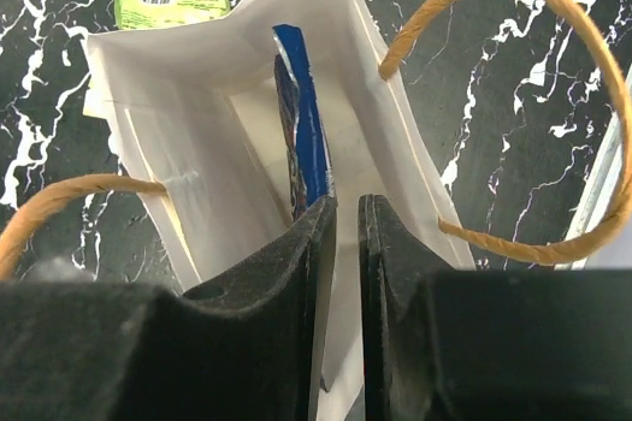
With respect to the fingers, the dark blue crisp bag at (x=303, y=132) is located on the left.
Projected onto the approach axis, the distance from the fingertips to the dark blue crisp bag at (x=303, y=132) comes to 1.3 inches.
